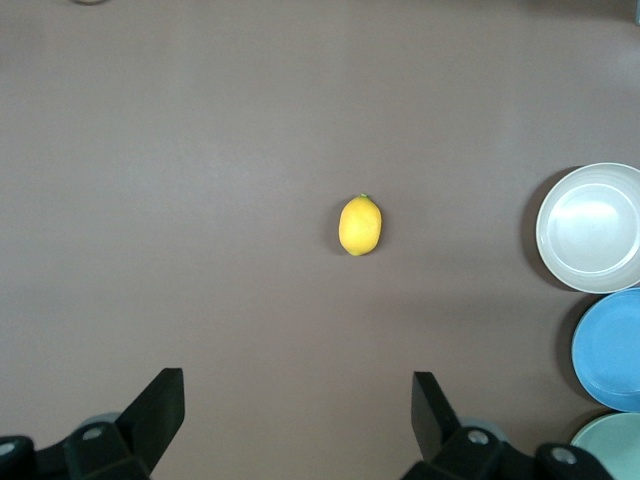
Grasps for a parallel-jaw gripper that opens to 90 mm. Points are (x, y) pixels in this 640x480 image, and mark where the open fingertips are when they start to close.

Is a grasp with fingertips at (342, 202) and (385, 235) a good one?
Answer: Yes

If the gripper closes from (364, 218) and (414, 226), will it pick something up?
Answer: No

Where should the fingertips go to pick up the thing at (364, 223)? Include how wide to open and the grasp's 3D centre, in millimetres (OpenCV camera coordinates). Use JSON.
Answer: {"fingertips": [[333, 224], [386, 224]], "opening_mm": 80, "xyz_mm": [55, -29, 588]}

